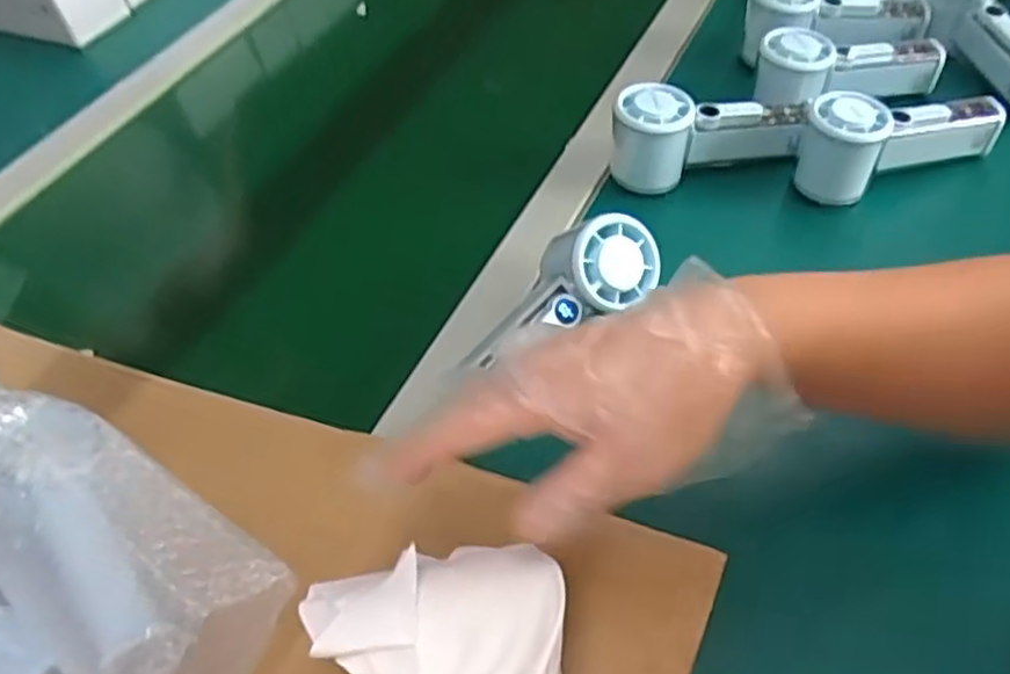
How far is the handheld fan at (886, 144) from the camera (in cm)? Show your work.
Endpoints: (799, 136), (996, 143)
Real span ≈ 14.0 cm
Span in the image = √((996 − 799)² + (143 − 136)²) = 197 px
Focal length ≈ 760 px
Depth = focal length × real span ÷ span in the image = 760 × 14.0 ÷ 197 = 54.0 cm
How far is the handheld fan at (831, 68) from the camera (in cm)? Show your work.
Endpoints: (755, 68), (943, 68)
Real span ≈ 14.7 cm
Span in the image = 943 − 755 = 188 px
Depth = focal length × real span ÷ span in the image = 760 × 14.7 ÷ 188 = 59.4 cm
